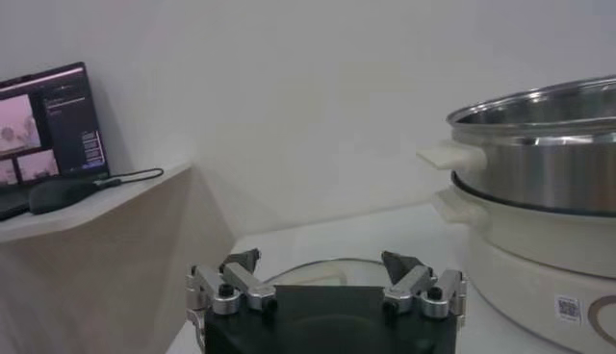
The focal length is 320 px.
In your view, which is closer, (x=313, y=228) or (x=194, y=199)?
(x=313, y=228)

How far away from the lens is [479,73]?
24.55 inches

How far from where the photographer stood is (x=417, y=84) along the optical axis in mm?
642

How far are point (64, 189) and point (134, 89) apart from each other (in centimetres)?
31.0

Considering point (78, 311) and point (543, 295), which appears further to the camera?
point (78, 311)

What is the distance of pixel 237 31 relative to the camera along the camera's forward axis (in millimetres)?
655

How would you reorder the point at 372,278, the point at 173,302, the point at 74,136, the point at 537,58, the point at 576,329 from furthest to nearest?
the point at 173,302
the point at 74,136
the point at 537,58
the point at 372,278
the point at 576,329

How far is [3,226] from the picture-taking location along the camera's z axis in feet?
1.439

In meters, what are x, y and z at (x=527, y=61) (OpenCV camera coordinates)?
(0.422, -0.227, 0.606)

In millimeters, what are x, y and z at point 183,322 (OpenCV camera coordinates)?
(-342, 391, 853)

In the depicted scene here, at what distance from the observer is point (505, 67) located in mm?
615

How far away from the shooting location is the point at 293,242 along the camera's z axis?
2.132ft

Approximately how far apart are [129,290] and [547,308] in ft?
2.993

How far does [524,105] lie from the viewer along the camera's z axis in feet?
1.412

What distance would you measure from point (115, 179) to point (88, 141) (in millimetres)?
180

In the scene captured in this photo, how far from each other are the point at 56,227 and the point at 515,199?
528mm

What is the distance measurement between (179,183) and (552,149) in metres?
0.708

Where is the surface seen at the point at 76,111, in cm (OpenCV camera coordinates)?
(-51.4, -14.8, 69.1)

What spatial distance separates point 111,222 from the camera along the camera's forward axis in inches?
31.10

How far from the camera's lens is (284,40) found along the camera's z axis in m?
0.649

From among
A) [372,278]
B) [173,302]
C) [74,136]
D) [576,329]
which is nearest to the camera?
[576,329]

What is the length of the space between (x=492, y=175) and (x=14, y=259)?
3.754 feet

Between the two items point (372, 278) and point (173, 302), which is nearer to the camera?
point (372, 278)
